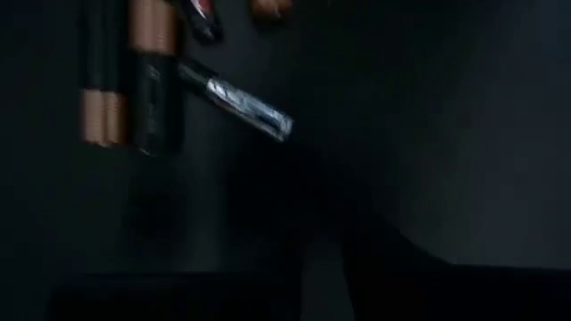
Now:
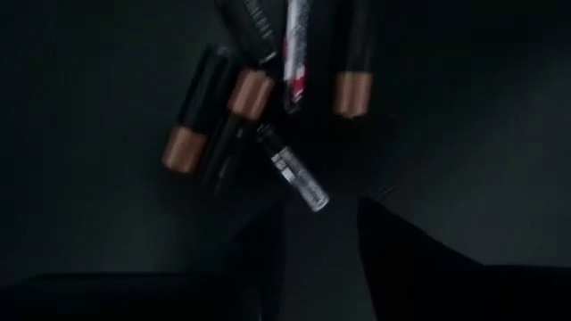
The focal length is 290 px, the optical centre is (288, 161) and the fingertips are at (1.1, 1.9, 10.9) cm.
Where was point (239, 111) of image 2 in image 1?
[145, 47]
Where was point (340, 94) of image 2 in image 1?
out of view
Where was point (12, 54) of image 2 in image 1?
out of view
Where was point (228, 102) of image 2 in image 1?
[129, 44]
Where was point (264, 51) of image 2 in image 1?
out of view
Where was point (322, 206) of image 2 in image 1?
[286, 133]
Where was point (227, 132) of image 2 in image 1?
[143, 78]
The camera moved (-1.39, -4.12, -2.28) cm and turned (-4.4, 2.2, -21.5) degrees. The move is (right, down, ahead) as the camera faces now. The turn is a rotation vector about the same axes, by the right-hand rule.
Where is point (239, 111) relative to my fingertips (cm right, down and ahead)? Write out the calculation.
Same point in image 1: (145, 47)
Lens distortion: small
Without the rotation = (145, 47) rotated by (4.4, -2.2, 21.5) degrees = (184, -31)
Shift in y = -31 − 111 = -142 px
Pixels from centre = -31 − 161 = -192 px
Depth = (focal length × move down − pixels from centre × move ahead) ÷ shift = (290 × (-4.12) − (-192) × (-2.28)) ÷ (-142) = (-1194.8 − 437.76) ÷ (-142) = -1632.56 ÷ (-142) = 11.5 cm
Right of the camera = (x − centre x) × depth ÷ focal length = (239 − 288) × 11.5 ÷ 290 = -1.9 cm
Down from the camera = (y − centre y) × depth ÷ focal length = (111 − 161) × 11.5 ÷ 290 = -2.0 cm
From the fingertips = (right, down, depth) − fingertips = (-1.9, -2.0, 11.5) − (1.1, 1.9, 10.9) = (-3.0, -3.9, 0.6) cm
Would the fingertips close on that exact spot? no
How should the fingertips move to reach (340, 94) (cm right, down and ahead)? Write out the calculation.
Same point in image 1: out of view, so can't triangulate
Estimated depth ≈ 11.7 cm
Right of the camera = (x − centre x) × depth ÷ focal length = (340 − 288) × 11.7 ÷ 290 = 2.1 cm
Down from the camera = (y − centre y) × depth ÷ focal length = (94 − 161) × 11.7 ÷ 290 = -2.7 cm
From the fingertips = (right, down, depth) − fingertips = (2.1, -2.7, 11.7) − (1.1, 1.9, 10.9) = (1.0, -4.6, 0.8) cm
Would the fingertips close on that exact spot? no
